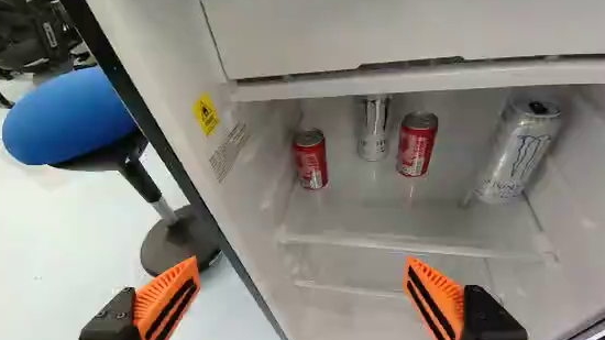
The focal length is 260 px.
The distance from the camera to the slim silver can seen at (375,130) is 47.7 cm.
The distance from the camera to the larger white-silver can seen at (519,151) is 33.8 cm.
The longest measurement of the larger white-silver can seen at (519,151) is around 14.7 cm.
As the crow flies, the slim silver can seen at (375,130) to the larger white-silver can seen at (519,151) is 21.4 cm.
